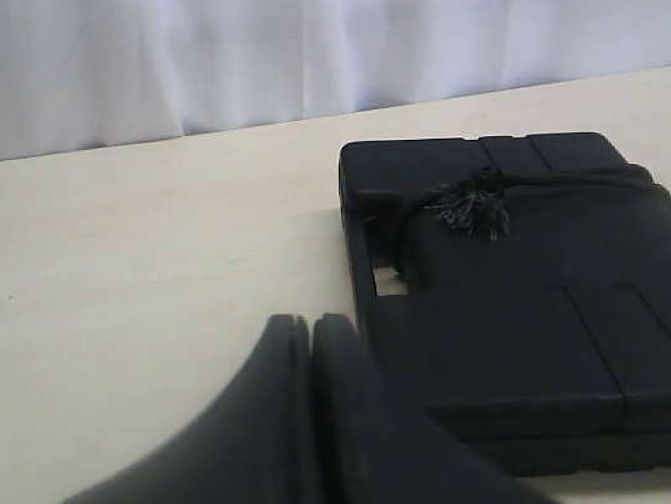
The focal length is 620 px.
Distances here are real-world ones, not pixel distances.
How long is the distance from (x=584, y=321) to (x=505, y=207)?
112 millimetres

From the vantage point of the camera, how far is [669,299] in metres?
0.344

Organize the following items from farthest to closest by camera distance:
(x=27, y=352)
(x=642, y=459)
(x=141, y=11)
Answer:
(x=141, y=11) → (x=27, y=352) → (x=642, y=459)

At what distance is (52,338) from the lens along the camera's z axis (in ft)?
1.359

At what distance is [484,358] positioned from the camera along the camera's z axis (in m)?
0.309

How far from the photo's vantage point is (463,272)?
0.364 metres

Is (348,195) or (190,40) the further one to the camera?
(190,40)

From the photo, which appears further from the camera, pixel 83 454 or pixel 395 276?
pixel 395 276

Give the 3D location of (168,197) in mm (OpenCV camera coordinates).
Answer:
(-155, -51, 566)

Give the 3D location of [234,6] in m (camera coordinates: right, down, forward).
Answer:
(-0.101, -0.247, 0.614)

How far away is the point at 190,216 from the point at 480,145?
251mm

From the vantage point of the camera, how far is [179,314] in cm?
43.1

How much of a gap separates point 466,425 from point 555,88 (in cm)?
58.0

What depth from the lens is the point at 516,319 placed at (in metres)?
0.331

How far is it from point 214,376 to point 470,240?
179 mm

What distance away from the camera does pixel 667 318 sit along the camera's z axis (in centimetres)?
33.2

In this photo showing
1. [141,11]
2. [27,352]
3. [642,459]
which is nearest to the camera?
[642,459]

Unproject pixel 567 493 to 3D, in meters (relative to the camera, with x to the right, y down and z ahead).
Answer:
(0.112, 0.116, 0.312)

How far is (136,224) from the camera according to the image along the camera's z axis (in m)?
0.529

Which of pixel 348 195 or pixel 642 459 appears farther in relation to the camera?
pixel 348 195

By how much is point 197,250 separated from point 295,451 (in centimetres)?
43.6

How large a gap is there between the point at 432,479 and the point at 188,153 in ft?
2.015

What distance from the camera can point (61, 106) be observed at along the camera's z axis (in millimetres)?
622
